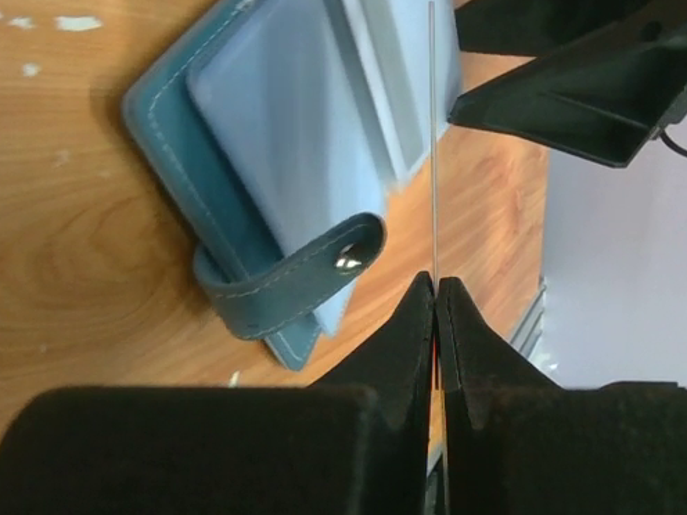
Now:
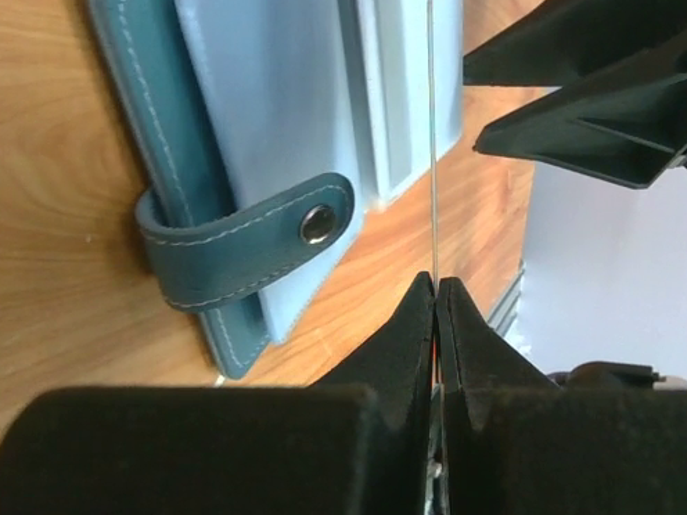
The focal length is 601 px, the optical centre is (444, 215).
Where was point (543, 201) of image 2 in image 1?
[557, 217]
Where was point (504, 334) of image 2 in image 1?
[529, 350]
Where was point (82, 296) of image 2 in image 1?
hidden
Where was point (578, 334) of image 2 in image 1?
[605, 349]
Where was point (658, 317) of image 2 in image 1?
[685, 326]
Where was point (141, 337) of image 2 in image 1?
hidden
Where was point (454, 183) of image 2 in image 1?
[458, 215]
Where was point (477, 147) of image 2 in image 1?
moved
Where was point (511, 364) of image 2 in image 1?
on the gripper
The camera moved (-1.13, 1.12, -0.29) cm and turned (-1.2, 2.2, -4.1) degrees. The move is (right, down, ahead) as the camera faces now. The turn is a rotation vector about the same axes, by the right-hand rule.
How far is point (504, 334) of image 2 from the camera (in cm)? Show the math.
In image 1: (529, 350)
Lens distortion: small
With the camera's turn undone = (529, 350) rotated by (1.2, -2.2, 4.1) degrees = (496, 341)
Disparity in x = 496 - 504 = -8 px, too small to triangulate
Depth ~ 70.6 cm
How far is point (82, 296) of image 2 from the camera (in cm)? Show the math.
In image 1: hidden, so can't triangulate
Depth ~ 11.2 cm
